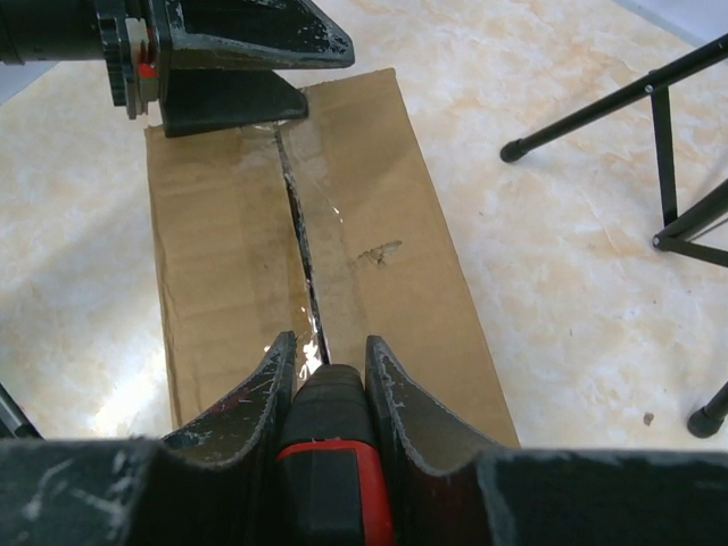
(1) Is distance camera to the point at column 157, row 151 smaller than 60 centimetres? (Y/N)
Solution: Y
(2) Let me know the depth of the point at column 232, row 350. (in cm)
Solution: 23.6 centimetres
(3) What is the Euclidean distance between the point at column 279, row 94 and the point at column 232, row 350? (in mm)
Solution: 144 millimetres
